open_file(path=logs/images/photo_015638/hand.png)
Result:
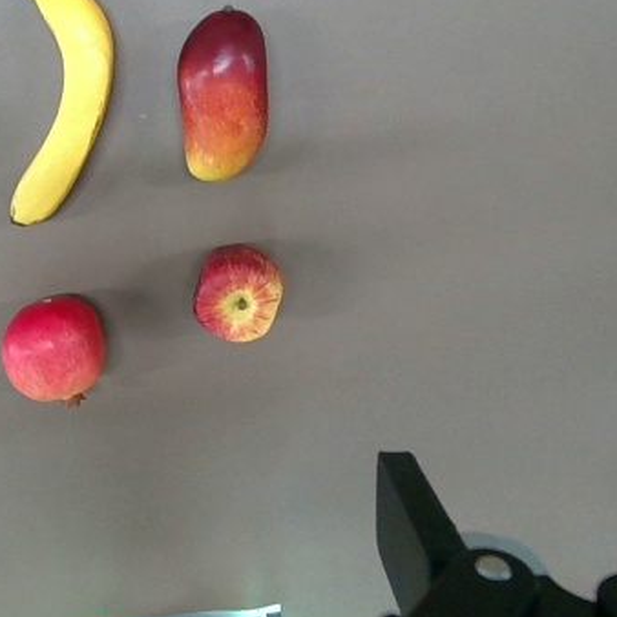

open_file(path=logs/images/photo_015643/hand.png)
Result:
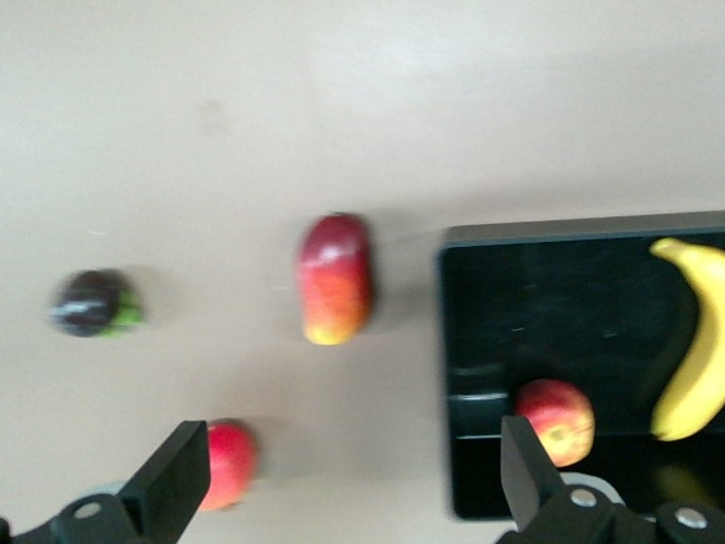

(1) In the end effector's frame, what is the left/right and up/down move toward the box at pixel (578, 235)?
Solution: right 0.156 metres / up 0.047 metres
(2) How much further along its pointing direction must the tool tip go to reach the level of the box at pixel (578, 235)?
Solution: 0.226 metres
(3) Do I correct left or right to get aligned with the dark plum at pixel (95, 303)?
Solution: left
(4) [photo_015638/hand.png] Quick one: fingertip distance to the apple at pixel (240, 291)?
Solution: 0.354 metres
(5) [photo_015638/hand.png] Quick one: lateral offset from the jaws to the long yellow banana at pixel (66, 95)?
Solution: left 0.097 metres
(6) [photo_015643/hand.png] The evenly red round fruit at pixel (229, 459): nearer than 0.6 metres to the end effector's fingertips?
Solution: yes
